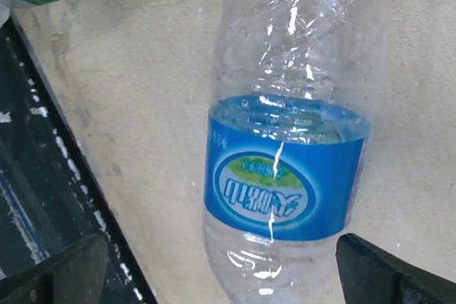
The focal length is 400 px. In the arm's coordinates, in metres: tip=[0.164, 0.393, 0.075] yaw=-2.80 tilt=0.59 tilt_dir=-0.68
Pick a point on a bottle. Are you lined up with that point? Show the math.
Bottle: pixel (299, 50)
Going straight down, the gripper lands at: (226, 233)
Offset right in the picture ≈ 0.015 m
Offset up in the picture ≈ 0.064 m
Picture right, in the arm's axes = (cos(yaw), sin(yaw)) = (cos(-2.80), sin(-2.80)) = (-0.942, -0.335)
Picture up, in the arm's axes = (-sin(yaw), cos(yaw)) = (0.335, -0.942)
Move = offset right × picture right + offset up × picture up = 0.015 × (-0.942, -0.335) + 0.064 × (0.335, -0.942) = (0.007, -0.065) m
New position = tip + move = (0.164, 0.393) + (0.007, -0.065) = (0.171, 0.328) m
Distance to move = √(0.007² + (-0.065)²) = 0.065 m
Lined up (within 0.02 m)? 0.065 ≥ 0.02, so no
